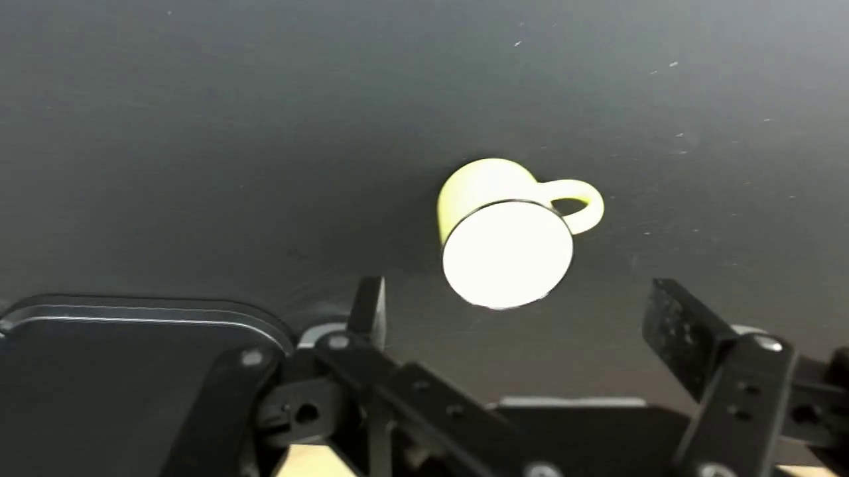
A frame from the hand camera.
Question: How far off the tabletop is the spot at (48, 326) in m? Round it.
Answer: It's 0.02m up.

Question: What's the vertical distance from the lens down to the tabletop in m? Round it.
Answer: It's 0.37m up.

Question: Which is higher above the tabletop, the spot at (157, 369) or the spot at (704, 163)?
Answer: It's the spot at (157, 369).

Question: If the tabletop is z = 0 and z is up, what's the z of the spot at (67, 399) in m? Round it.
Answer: Its height is 0.09m.

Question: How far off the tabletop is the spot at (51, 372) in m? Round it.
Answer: It's 0.06m up.

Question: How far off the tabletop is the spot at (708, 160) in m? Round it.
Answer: It's 0.00m up.

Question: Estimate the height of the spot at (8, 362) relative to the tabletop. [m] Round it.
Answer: Its height is 0.05m.

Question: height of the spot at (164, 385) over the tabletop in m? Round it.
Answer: Its height is 0.08m.

